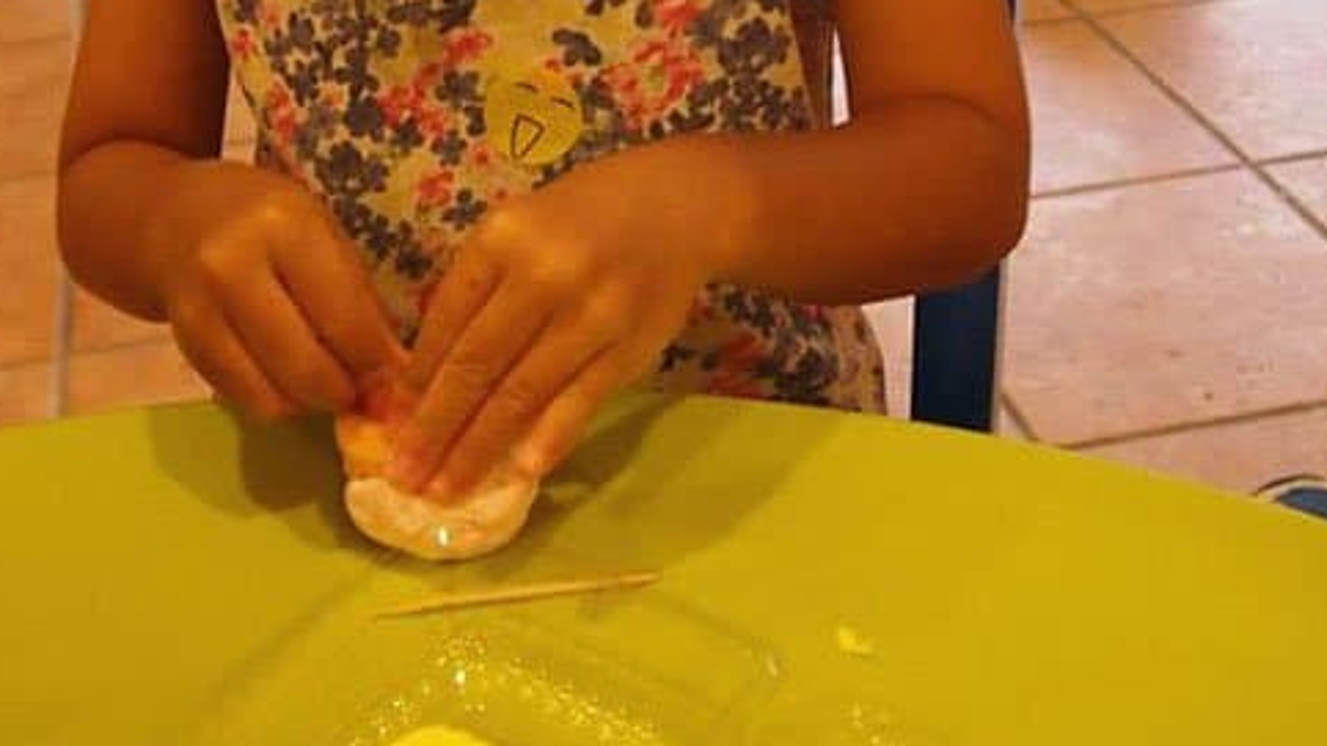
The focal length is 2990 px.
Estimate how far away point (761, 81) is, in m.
0.84
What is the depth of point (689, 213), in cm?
69.6
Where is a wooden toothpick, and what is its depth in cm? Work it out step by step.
Pixel: (521, 593)
Edges: (375, 615), (656, 576)
Span in pixels = √((656 − 375)² + (615 − 576)²) = 284 px
True span ≈ 6.3 cm
Depth = focal length × true span ÷ span in pixels = 2990 × 6.3 ÷ 284 = 66.3 cm
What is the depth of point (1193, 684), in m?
0.62
